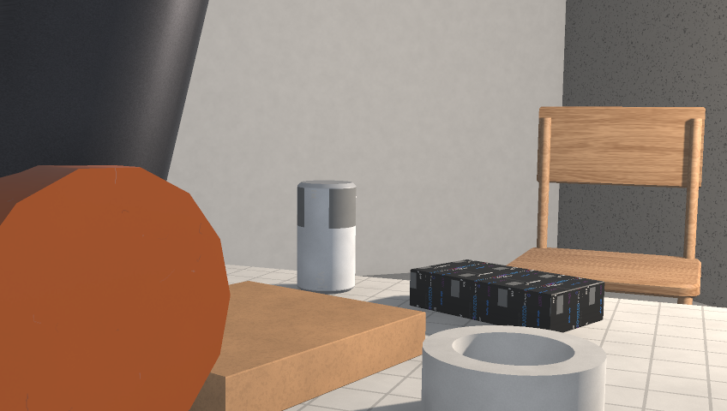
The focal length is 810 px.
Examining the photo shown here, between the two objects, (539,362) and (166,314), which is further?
(539,362)

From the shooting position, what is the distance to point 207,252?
0.968 feet

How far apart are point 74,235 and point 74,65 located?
62 mm

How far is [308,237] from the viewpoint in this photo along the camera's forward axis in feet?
2.902

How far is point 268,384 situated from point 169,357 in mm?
235

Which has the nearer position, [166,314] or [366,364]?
[166,314]

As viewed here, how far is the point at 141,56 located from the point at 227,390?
0.257 meters

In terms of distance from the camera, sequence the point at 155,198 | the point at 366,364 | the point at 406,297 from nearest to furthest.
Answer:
the point at 155,198 → the point at 366,364 → the point at 406,297

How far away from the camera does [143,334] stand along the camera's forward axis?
0.907 ft

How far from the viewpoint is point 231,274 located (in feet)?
3.274

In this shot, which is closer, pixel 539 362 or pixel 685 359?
pixel 539 362

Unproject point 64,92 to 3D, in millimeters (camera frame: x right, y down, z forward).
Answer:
(-101, -38, 273)

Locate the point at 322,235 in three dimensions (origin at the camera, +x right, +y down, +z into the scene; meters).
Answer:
(-0.044, 0.032, 0.878)

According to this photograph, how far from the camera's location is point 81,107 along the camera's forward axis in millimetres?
275

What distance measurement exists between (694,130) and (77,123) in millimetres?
2012

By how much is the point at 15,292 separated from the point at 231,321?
382mm

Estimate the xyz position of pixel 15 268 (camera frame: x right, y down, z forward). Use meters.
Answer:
(-0.104, 0.019, 0.240)

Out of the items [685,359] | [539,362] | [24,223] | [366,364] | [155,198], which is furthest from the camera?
[685,359]

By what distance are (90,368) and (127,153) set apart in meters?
0.075

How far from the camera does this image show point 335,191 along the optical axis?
876mm

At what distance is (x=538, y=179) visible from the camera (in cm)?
222.4

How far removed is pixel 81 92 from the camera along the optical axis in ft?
0.902

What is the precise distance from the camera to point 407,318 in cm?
63.6
